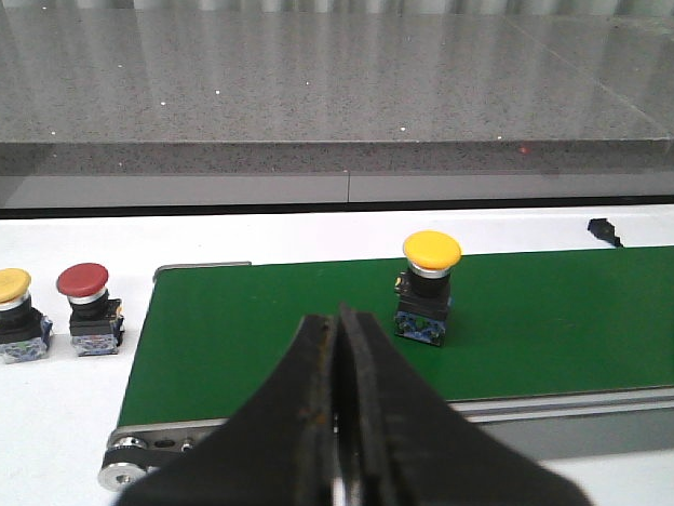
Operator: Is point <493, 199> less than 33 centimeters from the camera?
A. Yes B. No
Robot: B.
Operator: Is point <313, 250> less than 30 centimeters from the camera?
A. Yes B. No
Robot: B.
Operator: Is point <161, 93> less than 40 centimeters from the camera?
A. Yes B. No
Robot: B.
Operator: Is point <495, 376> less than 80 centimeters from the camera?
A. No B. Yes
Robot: B.
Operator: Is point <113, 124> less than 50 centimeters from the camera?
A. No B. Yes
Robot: A.
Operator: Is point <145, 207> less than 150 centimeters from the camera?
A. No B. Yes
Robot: B.
